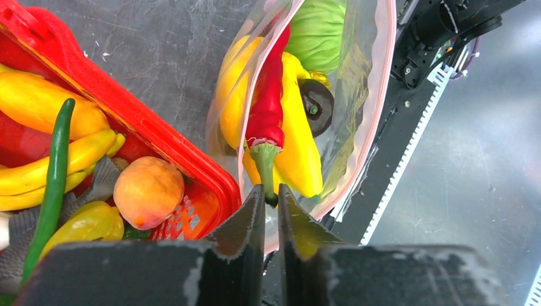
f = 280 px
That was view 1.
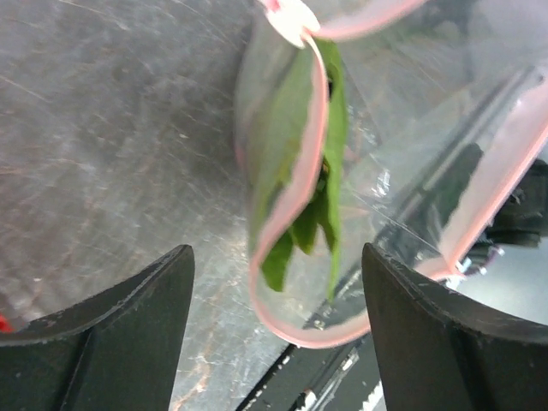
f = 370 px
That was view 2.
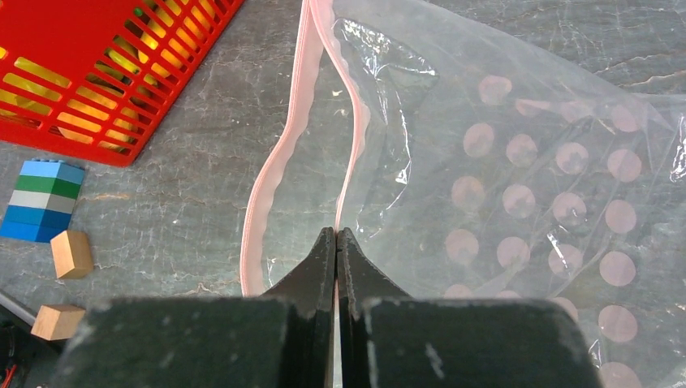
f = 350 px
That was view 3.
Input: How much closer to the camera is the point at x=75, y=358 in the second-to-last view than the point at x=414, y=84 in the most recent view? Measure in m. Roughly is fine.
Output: 0.28 m.
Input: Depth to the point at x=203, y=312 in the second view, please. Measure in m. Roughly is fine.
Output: Roughly 0.35 m.
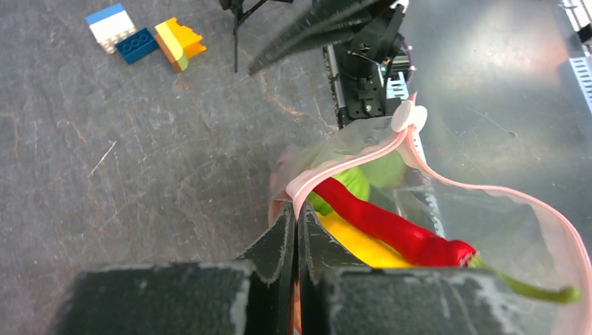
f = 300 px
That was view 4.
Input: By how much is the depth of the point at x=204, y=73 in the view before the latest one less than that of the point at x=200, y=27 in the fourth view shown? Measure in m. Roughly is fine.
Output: 0.12 m.
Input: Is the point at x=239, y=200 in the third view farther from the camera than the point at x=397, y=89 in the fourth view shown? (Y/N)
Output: N.
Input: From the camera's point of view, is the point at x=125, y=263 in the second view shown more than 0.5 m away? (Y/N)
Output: N.
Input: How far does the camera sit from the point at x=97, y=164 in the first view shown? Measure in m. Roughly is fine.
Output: Roughly 0.32 m.
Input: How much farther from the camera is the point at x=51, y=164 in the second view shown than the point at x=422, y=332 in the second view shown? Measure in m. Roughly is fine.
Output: Roughly 0.22 m.
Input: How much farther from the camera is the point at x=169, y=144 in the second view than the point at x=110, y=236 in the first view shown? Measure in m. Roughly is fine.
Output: 0.05 m.
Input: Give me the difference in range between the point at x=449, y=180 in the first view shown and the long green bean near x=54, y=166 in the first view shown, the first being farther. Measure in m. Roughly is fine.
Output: Roughly 0.20 m.
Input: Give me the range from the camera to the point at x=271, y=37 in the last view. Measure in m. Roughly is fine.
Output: Roughly 0.56 m.
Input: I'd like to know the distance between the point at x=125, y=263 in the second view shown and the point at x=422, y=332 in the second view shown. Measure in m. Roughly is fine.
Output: Roughly 0.29 m.
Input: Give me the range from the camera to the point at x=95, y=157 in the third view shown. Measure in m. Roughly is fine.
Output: Roughly 0.37 m.
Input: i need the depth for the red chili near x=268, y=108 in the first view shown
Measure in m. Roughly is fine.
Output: Roughly 0.17 m.
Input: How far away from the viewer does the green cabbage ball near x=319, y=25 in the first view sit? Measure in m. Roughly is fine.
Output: Roughly 0.25 m.
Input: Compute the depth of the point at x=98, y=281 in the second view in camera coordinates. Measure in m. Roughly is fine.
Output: Roughly 0.31 m.
